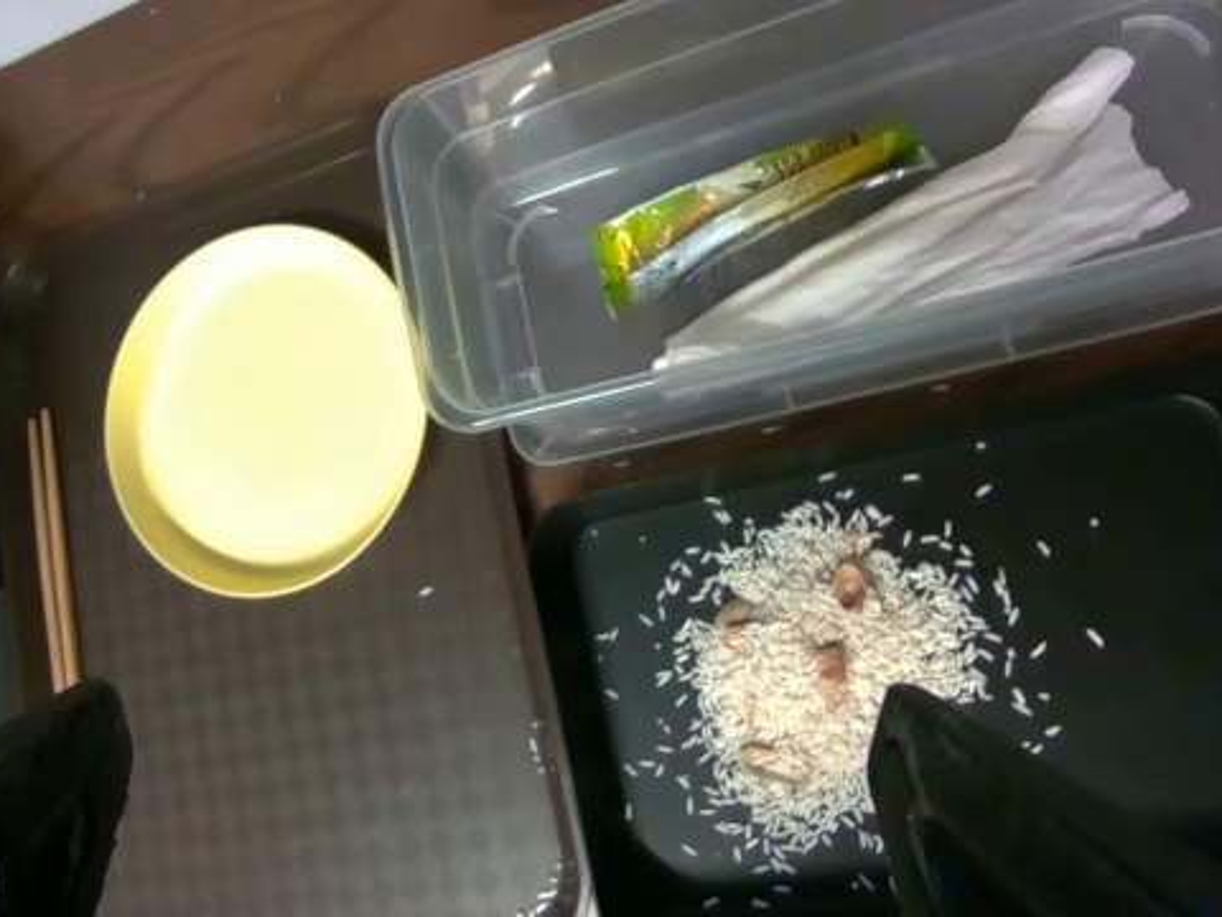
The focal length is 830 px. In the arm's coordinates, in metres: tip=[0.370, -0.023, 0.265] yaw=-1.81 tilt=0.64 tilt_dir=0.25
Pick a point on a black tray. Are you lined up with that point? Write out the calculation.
Black tray: at (1167, 454)
Spot straight below the gripper: (700, 617)
Error right in the image ≈ 0.168 m
Error up in the image ≈ 0.064 m
Image right, in the arm's axes = (cos(yaw), sin(yaw)) = (cos(-1.81), sin(-1.81)) = (-0.237, -0.972)
Image up, in the arm's axes = (-sin(yaw), cos(yaw)) = (0.972, -0.237)
Move = error right * image right + error up * image up = 0.168 * (-0.237, -0.972) + 0.064 * (0.972, -0.237) = (0.022, -0.178) m
Target = tip + move = (0.370, -0.023) + (0.022, -0.178) = (0.392, -0.201) m
Length of the move = sqrt(0.022^2 + (-0.178)^2) = 0.179 m
Lined up (within 0.02 m)? 0.179 >= 0.02, so no
